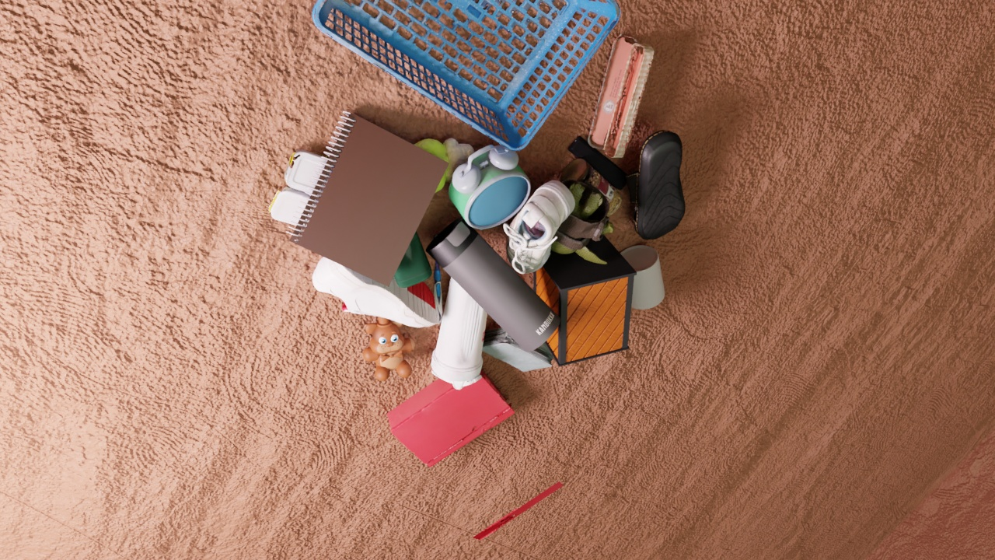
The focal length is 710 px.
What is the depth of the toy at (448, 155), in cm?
111.8
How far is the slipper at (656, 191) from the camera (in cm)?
125.4
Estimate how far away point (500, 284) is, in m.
1.14
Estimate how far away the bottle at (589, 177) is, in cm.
122.6
